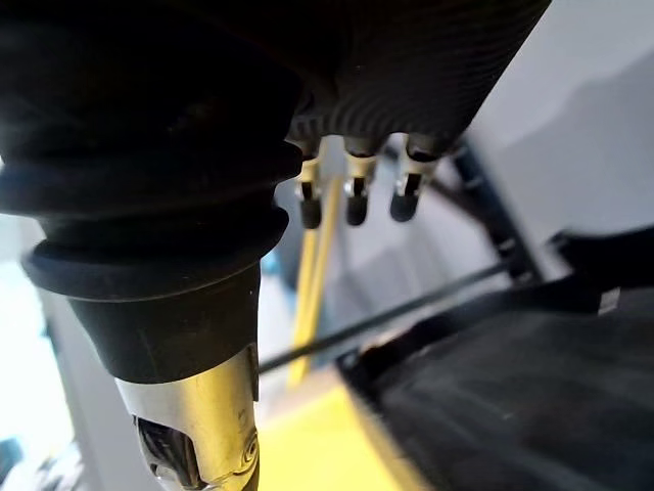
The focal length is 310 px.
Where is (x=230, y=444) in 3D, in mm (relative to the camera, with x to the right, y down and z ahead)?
(-24, 50, 83)

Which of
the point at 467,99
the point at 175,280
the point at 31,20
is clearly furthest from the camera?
the point at 467,99

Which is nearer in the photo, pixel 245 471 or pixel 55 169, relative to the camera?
pixel 55 169

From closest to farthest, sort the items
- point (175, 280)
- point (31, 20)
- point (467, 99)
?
point (31, 20)
point (175, 280)
point (467, 99)

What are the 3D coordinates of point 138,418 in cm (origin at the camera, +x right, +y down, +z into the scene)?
(-4.4, 3.9, 7.5)

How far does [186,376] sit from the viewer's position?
0.069 meters

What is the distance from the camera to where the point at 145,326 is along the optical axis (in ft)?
0.200

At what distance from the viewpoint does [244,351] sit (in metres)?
0.076

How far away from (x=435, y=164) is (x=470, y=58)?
0.064 metres

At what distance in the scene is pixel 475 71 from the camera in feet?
0.218

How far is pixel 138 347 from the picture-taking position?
0.063 m

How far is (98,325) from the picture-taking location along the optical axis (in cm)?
6.1

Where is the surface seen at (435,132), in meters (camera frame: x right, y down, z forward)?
(0.033, -0.035, 0.087)

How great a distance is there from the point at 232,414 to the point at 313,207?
115mm

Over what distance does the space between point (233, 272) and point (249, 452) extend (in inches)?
2.59

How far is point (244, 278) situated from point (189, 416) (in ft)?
0.122

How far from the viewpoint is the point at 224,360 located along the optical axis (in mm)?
72

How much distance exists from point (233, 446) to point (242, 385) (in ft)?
0.065

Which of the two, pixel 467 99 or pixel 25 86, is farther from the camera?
pixel 467 99

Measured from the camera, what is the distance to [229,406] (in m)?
0.078

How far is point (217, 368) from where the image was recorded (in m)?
0.072

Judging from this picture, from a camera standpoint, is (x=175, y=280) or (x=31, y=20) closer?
(x=31, y=20)

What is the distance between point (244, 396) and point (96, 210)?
2.29 inches
